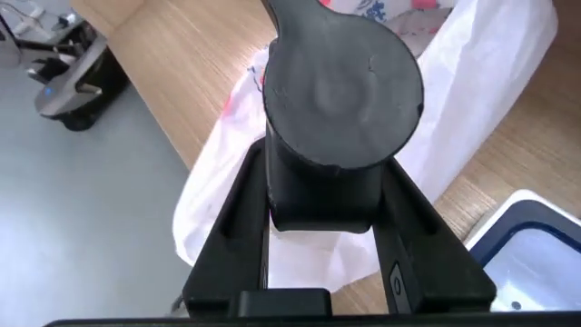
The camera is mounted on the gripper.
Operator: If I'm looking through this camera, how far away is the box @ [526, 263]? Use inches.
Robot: 6.2 inches
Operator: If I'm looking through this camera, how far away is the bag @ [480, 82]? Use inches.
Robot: 7.6 inches
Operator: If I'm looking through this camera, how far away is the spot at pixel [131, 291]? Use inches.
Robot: 45.0 inches
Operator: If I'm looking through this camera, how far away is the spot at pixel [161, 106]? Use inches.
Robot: 16.0 inches
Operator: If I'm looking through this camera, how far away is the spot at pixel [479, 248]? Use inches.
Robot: 6.6 inches
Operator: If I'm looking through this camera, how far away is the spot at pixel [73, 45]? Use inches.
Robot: 62.9 inches
